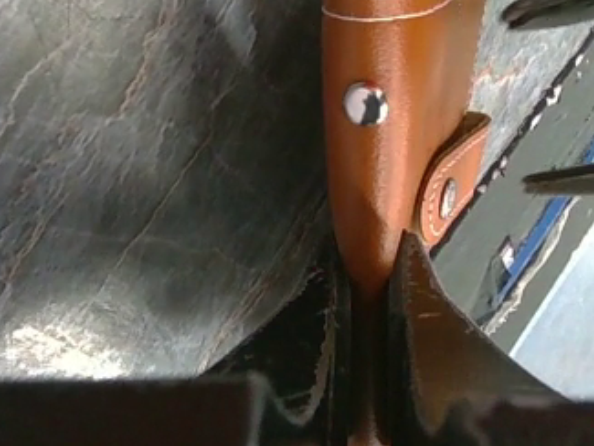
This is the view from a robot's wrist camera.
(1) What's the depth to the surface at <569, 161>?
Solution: 0.266m, roughly.
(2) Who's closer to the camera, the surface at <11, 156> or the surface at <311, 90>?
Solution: the surface at <11, 156>
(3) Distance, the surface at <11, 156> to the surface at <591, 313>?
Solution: Roughly 0.372m in a straight line.
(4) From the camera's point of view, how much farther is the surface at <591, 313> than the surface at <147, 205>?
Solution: Looks like 0.280m.
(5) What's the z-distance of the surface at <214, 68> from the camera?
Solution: About 0.118m from the camera.
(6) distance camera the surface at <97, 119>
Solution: Close to 0.107m.
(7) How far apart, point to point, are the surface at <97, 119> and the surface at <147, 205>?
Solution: Straight line: 0.020m.
